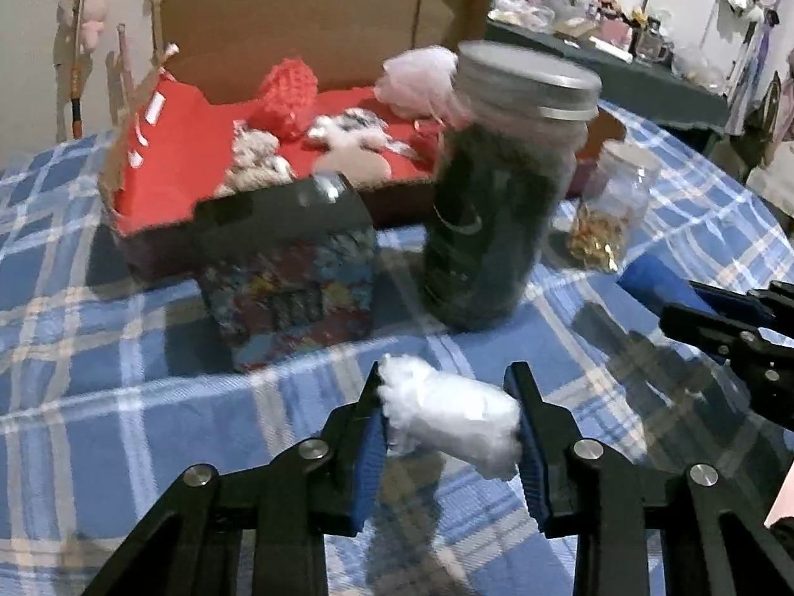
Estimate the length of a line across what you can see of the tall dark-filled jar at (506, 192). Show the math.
True span ≈ 5.2 cm
Opposite edges: (434, 178), (559, 203)
Span in pixels = √((559 - 434)² + (203 - 178)²) = 127 px
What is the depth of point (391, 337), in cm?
18.1
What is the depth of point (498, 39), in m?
0.940
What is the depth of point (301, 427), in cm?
14.0
